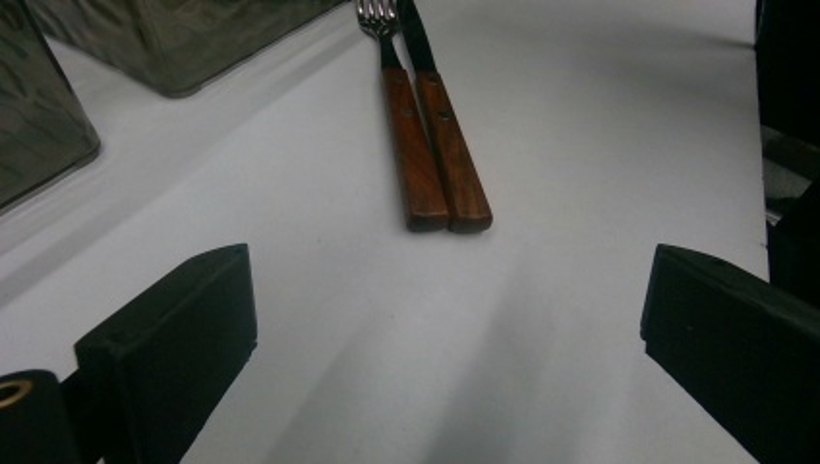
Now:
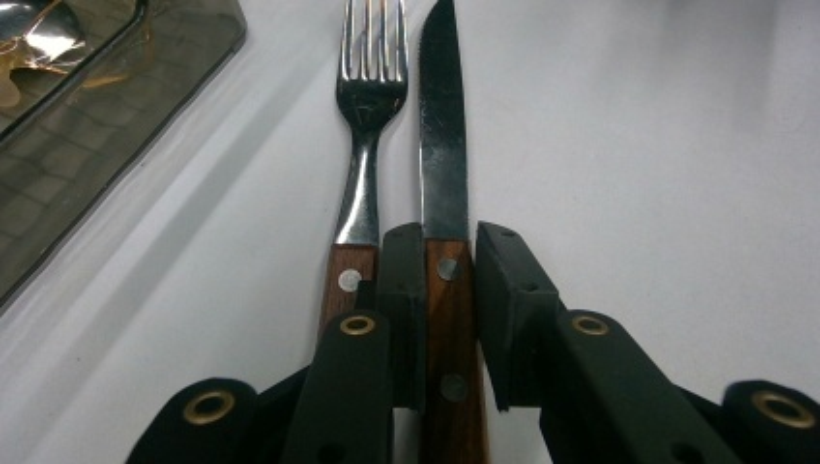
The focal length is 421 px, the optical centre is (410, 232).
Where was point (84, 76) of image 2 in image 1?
out of view
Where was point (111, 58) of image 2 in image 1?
out of view
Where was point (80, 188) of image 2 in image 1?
[275, 28]
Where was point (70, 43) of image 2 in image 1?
out of view
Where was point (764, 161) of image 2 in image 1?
[625, 93]
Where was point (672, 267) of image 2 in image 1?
[569, 119]
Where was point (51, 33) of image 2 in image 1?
out of view
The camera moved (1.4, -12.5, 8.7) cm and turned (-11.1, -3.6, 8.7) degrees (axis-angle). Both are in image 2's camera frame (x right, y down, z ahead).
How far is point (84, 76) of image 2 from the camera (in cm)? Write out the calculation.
Match in image 1: out of view, so can't triangulate
Estimated depth ≈ 10.3 cm
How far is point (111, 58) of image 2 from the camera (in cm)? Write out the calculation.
Match in image 1: out of view, so can't triangulate
Estimated depth ≈ 10.7 cm
